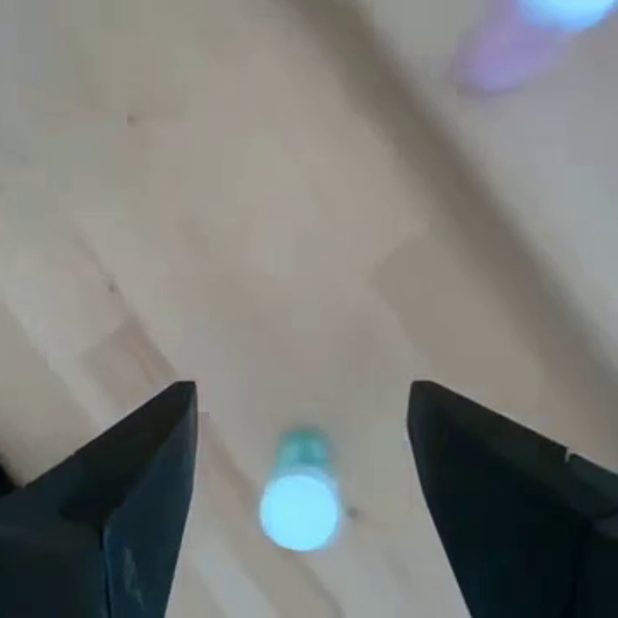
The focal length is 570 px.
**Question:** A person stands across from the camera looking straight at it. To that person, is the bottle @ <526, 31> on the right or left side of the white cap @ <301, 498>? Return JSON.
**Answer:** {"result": "left"}

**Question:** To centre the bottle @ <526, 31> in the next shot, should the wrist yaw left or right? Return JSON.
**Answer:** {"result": "right"}

